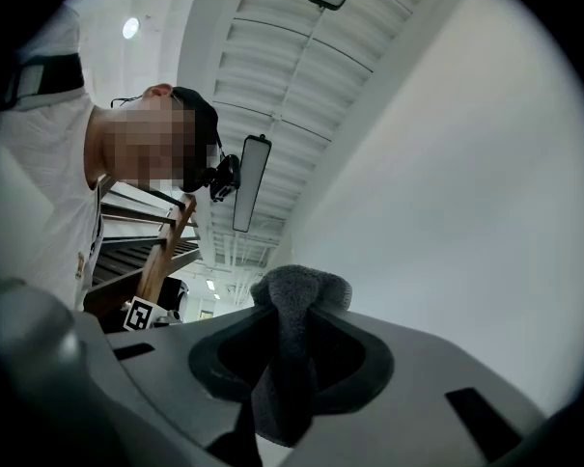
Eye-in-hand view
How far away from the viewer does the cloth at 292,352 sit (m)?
Somewhere near 0.095 m.

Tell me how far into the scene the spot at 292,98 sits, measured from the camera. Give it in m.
It's roughly 0.911 m from the lens.

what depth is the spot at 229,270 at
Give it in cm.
That's 302.4 cm.

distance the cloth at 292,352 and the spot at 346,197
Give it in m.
I'd say 0.853 m.

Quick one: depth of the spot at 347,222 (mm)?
That's 776 mm.

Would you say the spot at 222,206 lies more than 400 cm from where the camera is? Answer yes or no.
no

